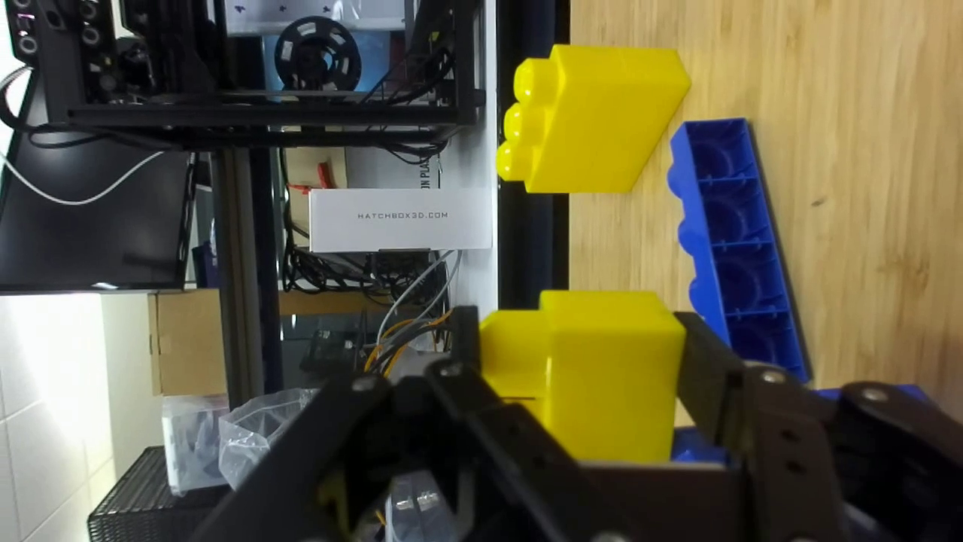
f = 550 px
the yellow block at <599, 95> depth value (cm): 32.4
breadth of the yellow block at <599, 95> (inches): 4.1
